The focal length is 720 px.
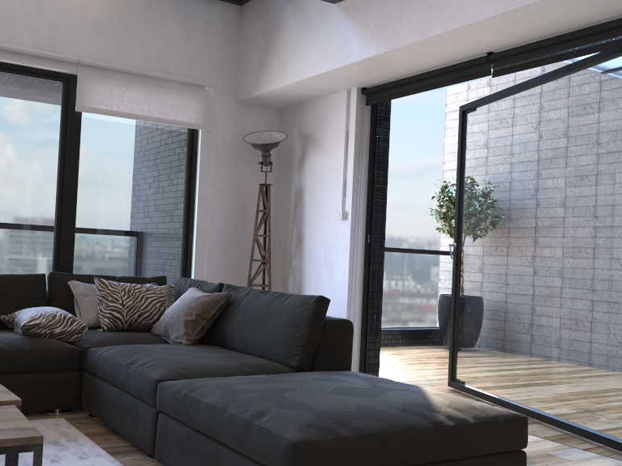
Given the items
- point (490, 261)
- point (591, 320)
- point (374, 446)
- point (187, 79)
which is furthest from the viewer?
point (187, 79)

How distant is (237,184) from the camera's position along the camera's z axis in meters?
5.55

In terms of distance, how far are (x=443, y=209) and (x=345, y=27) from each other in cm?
458

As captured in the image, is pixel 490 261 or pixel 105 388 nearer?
pixel 105 388

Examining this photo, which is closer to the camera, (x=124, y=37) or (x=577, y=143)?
(x=577, y=143)

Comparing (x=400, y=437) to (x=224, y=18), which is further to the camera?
(x=224, y=18)

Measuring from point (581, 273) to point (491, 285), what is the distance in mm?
889

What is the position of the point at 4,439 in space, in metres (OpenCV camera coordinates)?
(-0.79, 0.53, 1.80)

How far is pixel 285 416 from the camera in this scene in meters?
2.21

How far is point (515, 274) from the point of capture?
459 cm

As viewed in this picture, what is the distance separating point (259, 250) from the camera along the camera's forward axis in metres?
5.43

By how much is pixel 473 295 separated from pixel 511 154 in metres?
1.01

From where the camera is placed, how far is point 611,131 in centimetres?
384

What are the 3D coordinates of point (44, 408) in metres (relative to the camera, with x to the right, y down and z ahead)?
(-1.34, 0.88, 3.53)

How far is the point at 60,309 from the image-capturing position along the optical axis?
3.97 meters

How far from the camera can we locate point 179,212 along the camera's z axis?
5.36 meters

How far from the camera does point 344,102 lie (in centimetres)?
507

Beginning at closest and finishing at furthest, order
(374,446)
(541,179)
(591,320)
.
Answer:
(374,446) → (591,320) → (541,179)

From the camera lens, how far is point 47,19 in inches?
186

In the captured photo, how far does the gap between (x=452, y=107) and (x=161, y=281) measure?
5.12m

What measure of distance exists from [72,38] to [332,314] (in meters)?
2.60

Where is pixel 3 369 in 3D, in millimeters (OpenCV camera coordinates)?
(-1498, 668, 3422)

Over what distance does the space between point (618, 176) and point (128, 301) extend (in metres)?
2.75
